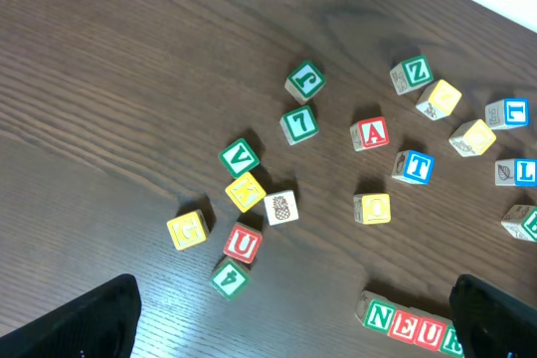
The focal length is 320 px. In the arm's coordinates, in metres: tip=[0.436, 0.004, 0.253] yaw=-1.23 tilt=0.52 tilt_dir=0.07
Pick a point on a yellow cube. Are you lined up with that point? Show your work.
Yellow cube: pixel (187, 227)
Where the gripper would land: (255, 221)
Error right in the picture ≈ -0.066 m
Error up in the picture ≈ -0.003 m
Picture right, in the arm's axes = (cos(yaw), sin(yaw)) = (cos(-1.23), sin(-1.23)) = (0.334, -0.942)
Picture up, in the arm's axes = (-sin(yaw), cos(yaw)) = (0.942, 0.334)
Move = error right × picture right + error up × picture up = -0.066 × (0.334, -0.942) + (-0.003) × (0.942, 0.334) = (-0.025, 0.061) m
Goal = tip + move = (0.436, 0.004) + (-0.025, 0.061) = (0.411, 0.065) m
Length of the move = √((-0.025)² + 0.061²) = 0.066 m
Lined up (within 0.02 m)? 0.066 ≥ 0.02, so no
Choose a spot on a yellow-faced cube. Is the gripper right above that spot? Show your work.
Yellow-faced cube: pixel (245, 190)
Where the gripper would land: (255, 221)
Error right in the picture ≈ -0.011 m
Error up in the picture ≈ 0.034 m
Picture right, in the arm's axes = (cos(yaw), sin(yaw)) = (cos(-1.23), sin(-1.23)) = (0.334, -0.942)
Picture up, in the arm's axes = (-sin(yaw), cos(yaw)) = (0.942, 0.334)
Move = error right × picture right + error up × picture up = -0.011 × (0.334, -0.942) + 0.034 × (0.942, 0.334) = (0.028, 0.022) m
Goal = tip + move = (0.436, 0.004) + (0.028, 0.022) = (0.464, 0.026) m
Length of the move = √(0.028² + 0.022²) = 0.036 m
Lined up (within 0.02 m)? 0.036 ≥ 0.02, so no
